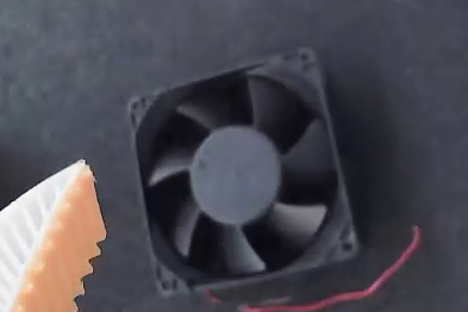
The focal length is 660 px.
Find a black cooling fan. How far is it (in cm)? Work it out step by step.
Position in the image: (245, 200)
Opposite edges: (218, 75), (261, 278)
Span in pixels = sqrt((261 - 218)^2 + (278 - 75)^2) = 208 px
Actual span: about 9.5 cm
Depth = focal length * actual span / span in pixels = 660 * 9.5 / 208 = 30.1 cm
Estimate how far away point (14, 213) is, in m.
0.105
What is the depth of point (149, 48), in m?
0.343
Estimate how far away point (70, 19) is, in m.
0.355
